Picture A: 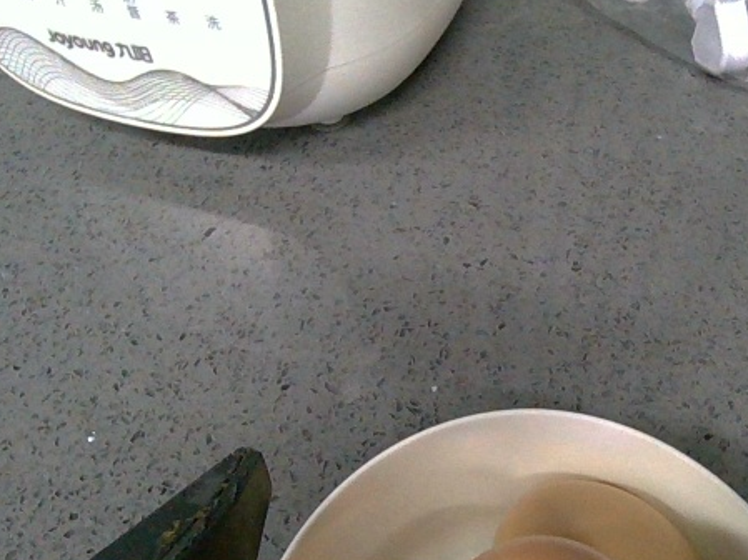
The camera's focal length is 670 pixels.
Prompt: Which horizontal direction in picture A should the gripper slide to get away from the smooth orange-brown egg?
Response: left

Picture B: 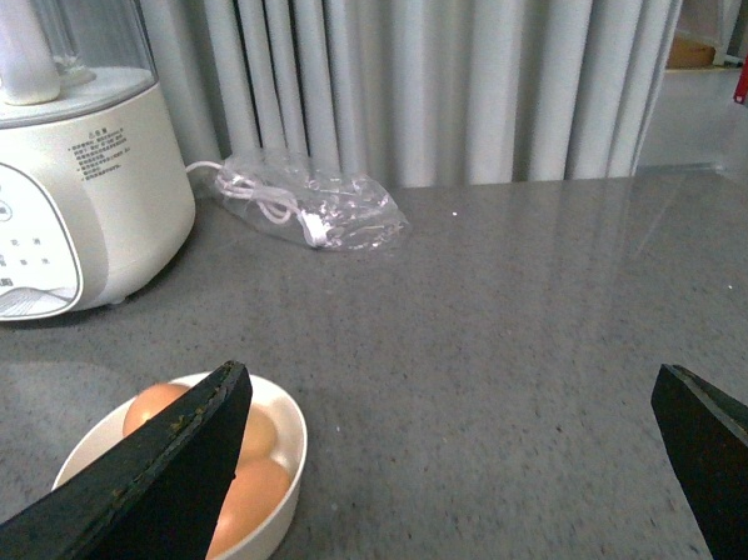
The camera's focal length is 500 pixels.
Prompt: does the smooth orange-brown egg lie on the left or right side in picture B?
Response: left

